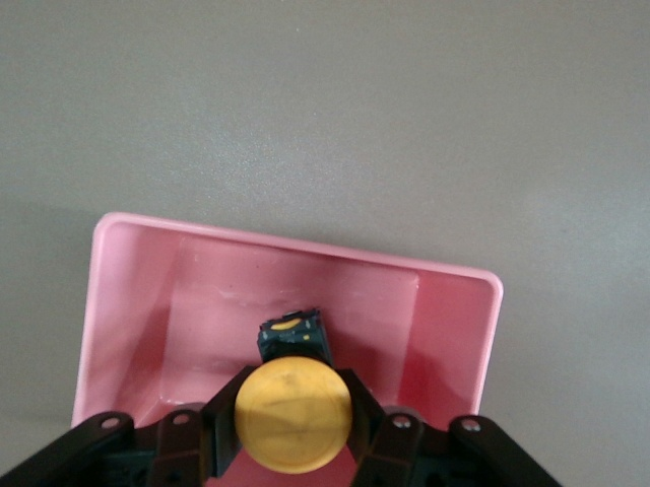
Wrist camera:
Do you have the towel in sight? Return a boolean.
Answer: False
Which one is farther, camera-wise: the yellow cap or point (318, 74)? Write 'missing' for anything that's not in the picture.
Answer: Point (318, 74)
